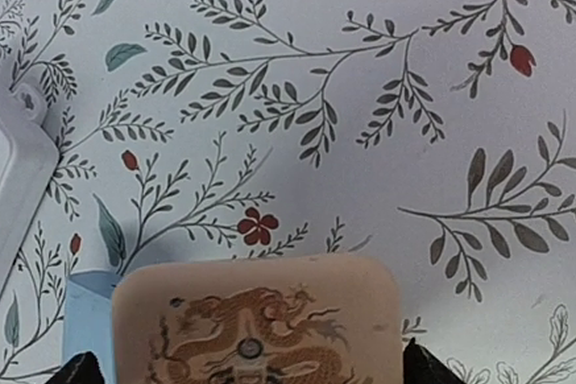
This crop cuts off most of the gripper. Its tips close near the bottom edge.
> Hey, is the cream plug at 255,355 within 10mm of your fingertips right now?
No
